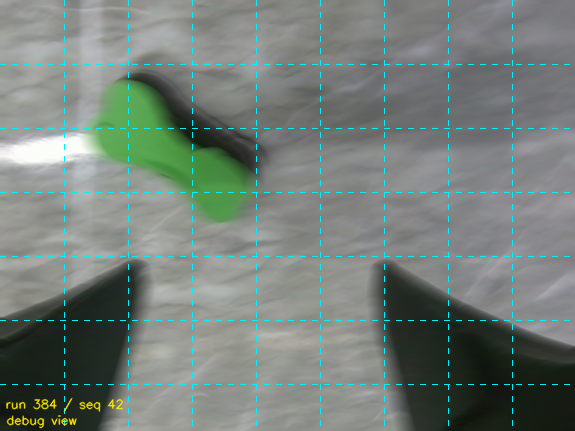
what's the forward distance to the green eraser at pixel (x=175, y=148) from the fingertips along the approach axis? The green eraser at pixel (x=175, y=148) is 53 millimetres ahead.
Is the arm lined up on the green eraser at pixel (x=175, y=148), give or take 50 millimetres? Yes.
